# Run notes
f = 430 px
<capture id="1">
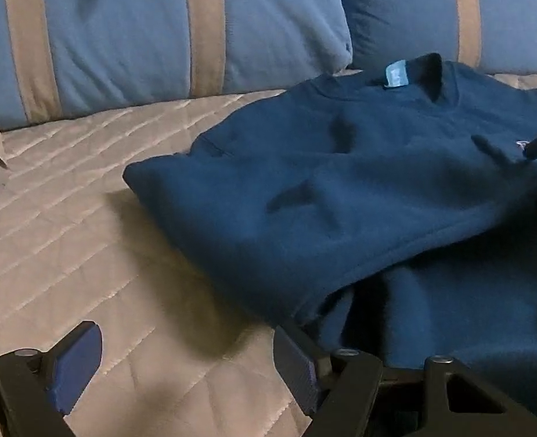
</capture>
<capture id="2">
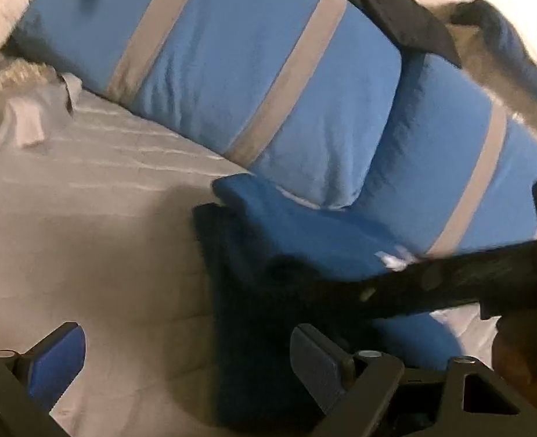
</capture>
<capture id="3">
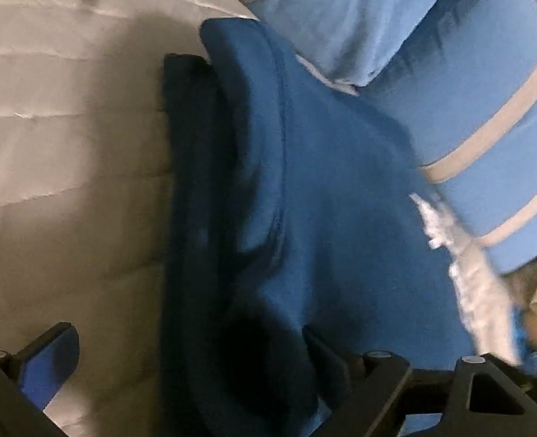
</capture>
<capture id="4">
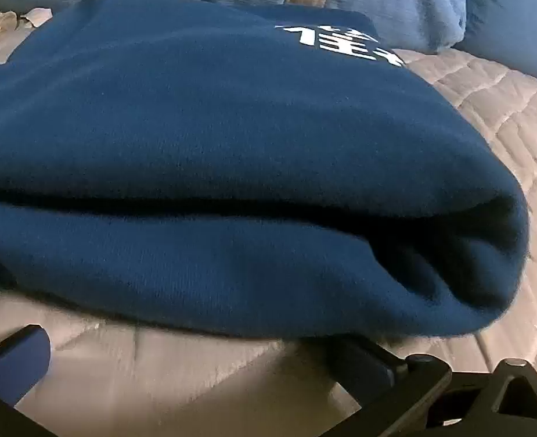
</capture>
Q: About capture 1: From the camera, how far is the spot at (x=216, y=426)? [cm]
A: About 17.7 cm.
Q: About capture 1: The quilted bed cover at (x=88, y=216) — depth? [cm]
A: About 31.2 cm.
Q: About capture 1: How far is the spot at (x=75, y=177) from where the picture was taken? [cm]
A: About 35.9 cm.
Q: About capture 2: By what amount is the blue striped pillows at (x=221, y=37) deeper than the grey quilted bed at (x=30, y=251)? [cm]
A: About 26.3 cm.
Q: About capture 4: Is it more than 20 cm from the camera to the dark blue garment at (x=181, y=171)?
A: No.
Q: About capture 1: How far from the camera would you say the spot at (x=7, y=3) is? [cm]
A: About 35.0 cm.
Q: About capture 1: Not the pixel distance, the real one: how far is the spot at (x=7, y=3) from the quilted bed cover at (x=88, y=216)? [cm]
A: About 26.2 cm.
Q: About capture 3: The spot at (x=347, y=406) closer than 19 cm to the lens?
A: Yes.
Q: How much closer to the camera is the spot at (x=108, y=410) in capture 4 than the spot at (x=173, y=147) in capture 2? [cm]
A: 44.3 cm.
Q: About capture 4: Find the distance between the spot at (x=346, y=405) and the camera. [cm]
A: About 13.0 cm.
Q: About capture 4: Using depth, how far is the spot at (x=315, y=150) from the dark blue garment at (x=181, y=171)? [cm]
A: About 3.4 cm.
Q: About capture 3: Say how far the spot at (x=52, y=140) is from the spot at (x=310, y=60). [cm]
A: About 35.8 cm.
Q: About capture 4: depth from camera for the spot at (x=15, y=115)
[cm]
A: About 10.8 cm.
